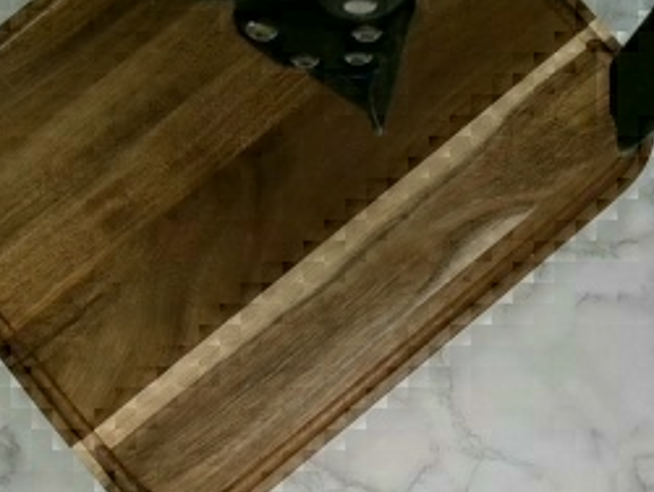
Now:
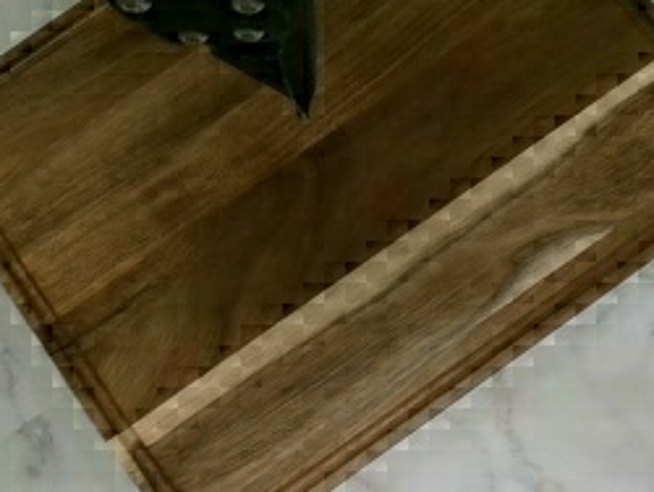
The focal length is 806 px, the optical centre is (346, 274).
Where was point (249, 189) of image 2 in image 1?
[190, 194]
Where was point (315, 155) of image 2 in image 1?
[251, 156]
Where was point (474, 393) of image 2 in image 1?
[418, 372]
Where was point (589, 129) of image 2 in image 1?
[511, 112]
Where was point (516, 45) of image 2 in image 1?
[437, 36]
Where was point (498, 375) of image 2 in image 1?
[438, 354]
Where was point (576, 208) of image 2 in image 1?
[502, 190]
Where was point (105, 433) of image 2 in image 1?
[69, 438]
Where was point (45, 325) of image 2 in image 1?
[3, 340]
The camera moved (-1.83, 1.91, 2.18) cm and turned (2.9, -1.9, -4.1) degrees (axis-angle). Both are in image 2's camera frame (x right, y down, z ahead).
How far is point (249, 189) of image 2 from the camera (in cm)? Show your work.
Match in image 1: (190, 194)
Lens distortion: small
Without the rotation = (190, 194) rotated by (-2.9, 1.9, 4.1) degrees = (223, 225)
Disparity in y = 225 - 189 = 36 px
Pixels from centre = 225 - 274 = -49 px
Depth = (focal length × move down - pixels from centre × move ahead) / disparity = (806 × 1.91 - (-49) × 2.18) / 36 = (1539.46 - (-106.82)) / 36 = 1646.28 / 36 = 45.7 cm
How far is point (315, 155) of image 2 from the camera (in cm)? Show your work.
Match in image 1: (251, 156)
Lens distortion: small
Without the rotation = (251, 156) rotated by (-2.9, 1.9, 4.1) degrees = (286, 192)
Disparity in y = 192 - 155 = 37 px
Pixels from centre = 192 - 274 = -82 px
Depth = (focal length × move down - pixels from centre × move ahead) / disparity = (806 × 1.91 - (-82) × 2.18) / 37 = (1539.46 - (-178.76)) / 37 = 1718.22 / 37 = 46.4 cm
